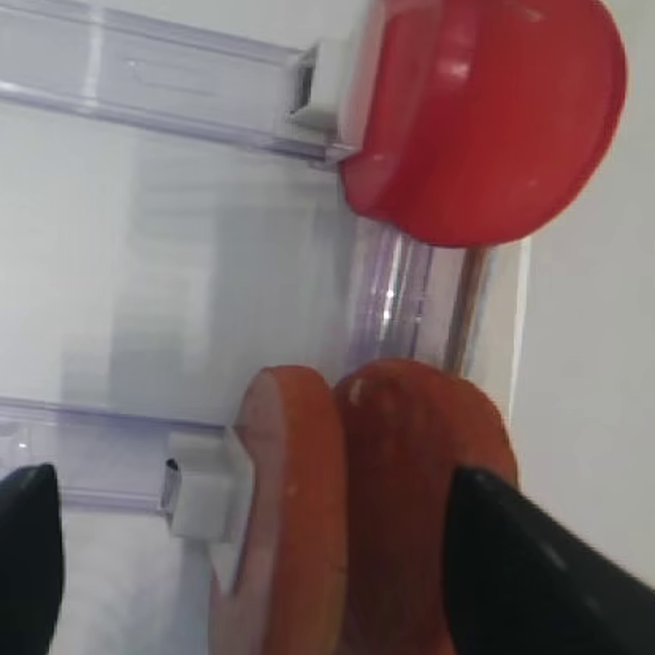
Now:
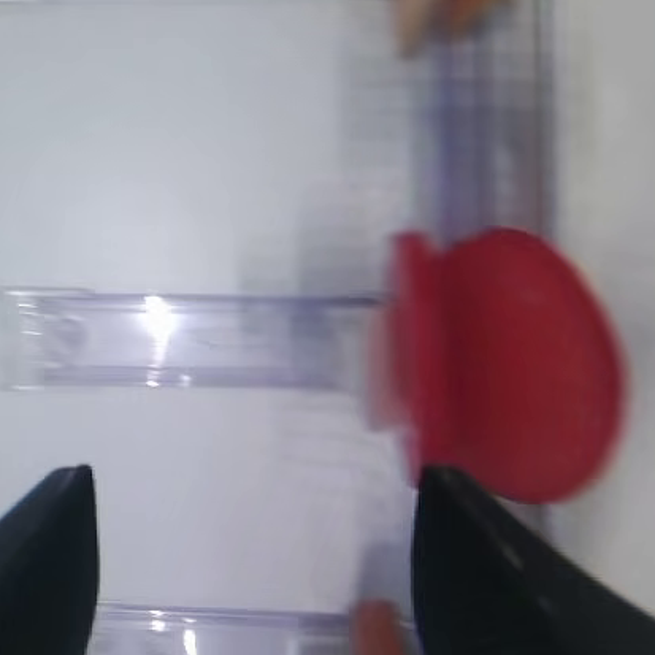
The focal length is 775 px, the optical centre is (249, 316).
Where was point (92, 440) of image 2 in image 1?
[12, 182]
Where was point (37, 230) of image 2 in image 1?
out of view
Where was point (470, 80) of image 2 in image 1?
out of view
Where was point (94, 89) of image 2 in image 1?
out of view
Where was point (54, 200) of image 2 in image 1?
out of view
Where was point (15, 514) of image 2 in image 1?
on the gripper
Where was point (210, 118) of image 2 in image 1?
out of view
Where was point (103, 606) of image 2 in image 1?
out of view
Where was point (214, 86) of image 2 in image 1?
out of view
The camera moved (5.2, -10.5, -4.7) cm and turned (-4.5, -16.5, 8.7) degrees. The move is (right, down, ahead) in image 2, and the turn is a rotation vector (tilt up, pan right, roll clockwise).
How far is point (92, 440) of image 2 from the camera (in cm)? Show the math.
In image 1: (12, 182)
Lens distortion: small
With the camera's turn undone = (12, 182) rotated by (4.5, 16.5, -8.7) degrees = (218, 146)
Shift in y = 146 - 440 = -294 px
Pixels from centre = 146 - 316 = -170 px
Depth = (focal length * move down - pixels from centre * move ahead) / shift = (775 * (-10.5) - (-170) * (-4.7)) / (-294) = (-8137.5 - 799) / (-294) = -8936.5 / (-294) = 30.4 cm
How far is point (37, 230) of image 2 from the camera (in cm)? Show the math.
In image 1: out of view, so can't triangulate
Estimated depth ≈ 29.2 cm
